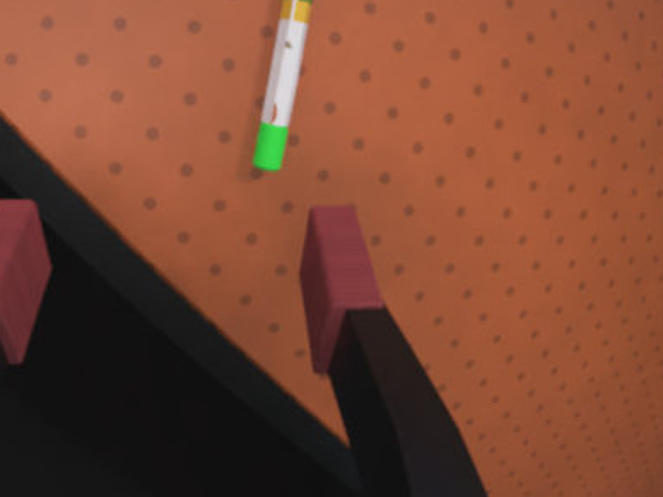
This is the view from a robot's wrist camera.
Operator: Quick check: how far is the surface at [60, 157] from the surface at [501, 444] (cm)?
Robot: Best guess: 24.6 centimeters.
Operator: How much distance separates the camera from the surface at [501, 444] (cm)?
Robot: Its depth is about 26.0 centimeters.
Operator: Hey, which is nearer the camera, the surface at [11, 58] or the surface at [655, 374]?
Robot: Should be the surface at [11, 58].
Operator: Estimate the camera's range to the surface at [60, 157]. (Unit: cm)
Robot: It's about 14.7 centimeters away.
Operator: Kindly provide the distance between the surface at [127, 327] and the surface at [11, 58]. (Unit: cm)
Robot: It's about 65.5 centimeters.
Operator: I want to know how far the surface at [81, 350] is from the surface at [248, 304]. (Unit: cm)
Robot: Straight line: 47.2 centimeters.
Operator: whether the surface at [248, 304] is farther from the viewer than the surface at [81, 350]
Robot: Nope.
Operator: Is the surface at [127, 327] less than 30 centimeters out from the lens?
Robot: Nope.
